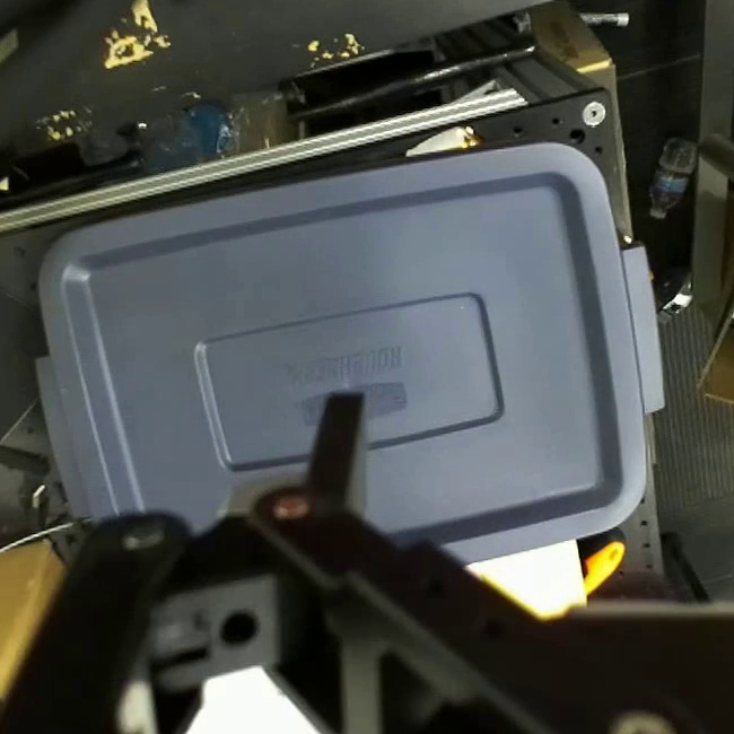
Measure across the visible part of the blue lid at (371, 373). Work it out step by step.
True span ≈ 40.3 cm
Endpoints: (49, 432), (653, 323)
Span in the image = sqrt((653 - 49)^2 + (432 - 323)^2) = 614 px
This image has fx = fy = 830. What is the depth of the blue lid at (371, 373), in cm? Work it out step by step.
Depth = focal length * true span / span in the image = 830 * 40.3 / 614 = 54.5 cm
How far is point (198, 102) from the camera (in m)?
0.59
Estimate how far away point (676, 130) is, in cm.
142.7
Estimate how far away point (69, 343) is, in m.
0.52
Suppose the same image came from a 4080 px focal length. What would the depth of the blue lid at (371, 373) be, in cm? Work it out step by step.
Depth = focal length * true span / span in the image = 4080 * 40.3 / 614 = 267.8 cm
